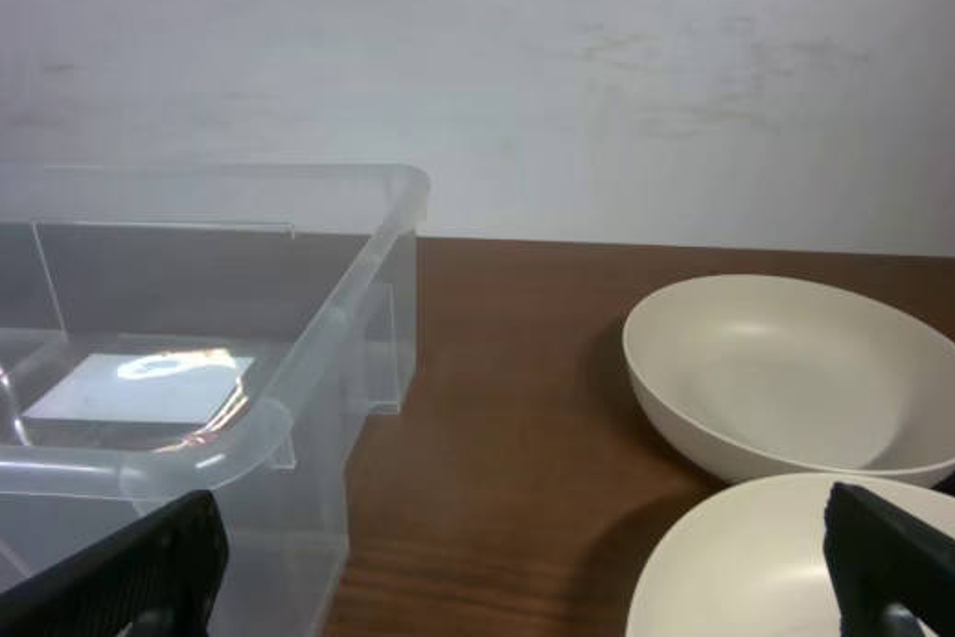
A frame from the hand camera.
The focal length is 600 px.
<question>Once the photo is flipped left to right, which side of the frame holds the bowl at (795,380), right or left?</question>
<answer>left</answer>
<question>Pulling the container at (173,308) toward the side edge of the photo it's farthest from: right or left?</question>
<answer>right</answer>
